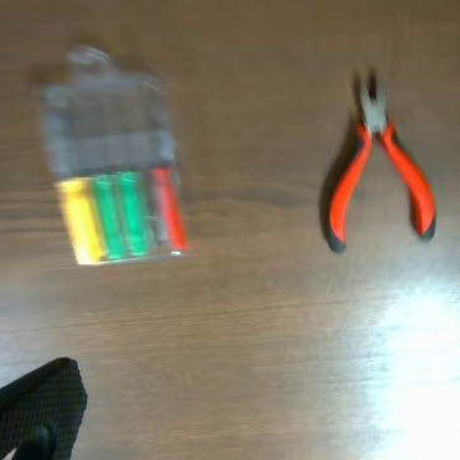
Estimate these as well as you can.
Query: left/right distance from the fingertips to the pliers
In centimeters, please. Use a full sentence.
Result: For the fingers to line up with the pliers, the hand should shift 5.9 cm right.
Query: Would the hand remain short of the pliers following a 9 cm forward move along its axis?
Result: yep
